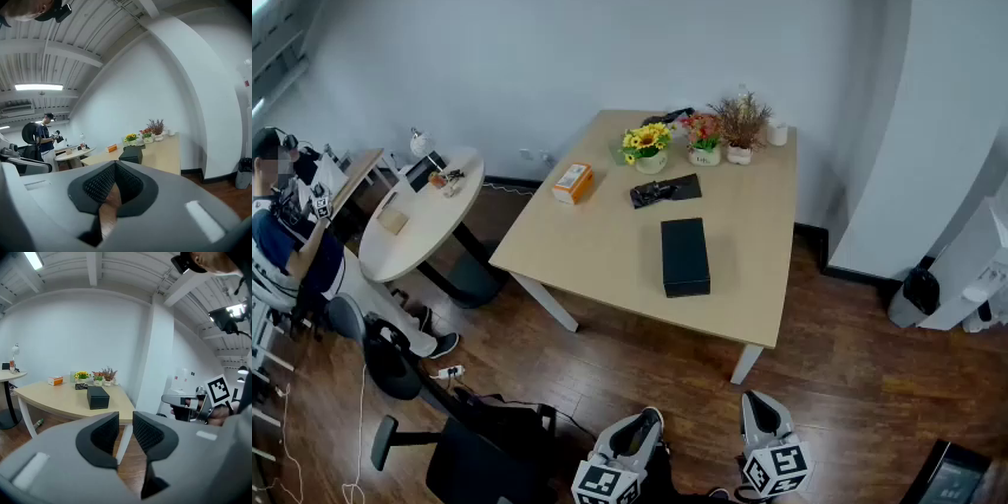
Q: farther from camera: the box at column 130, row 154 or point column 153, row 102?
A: The farther one is point column 153, row 102.
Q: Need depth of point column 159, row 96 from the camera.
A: It's about 111 cm away.
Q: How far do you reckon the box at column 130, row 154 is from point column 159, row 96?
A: Looks like 105 cm.
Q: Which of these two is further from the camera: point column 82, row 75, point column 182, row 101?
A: Point column 82, row 75, by depth.
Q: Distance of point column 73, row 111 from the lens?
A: The depth is 308 cm.
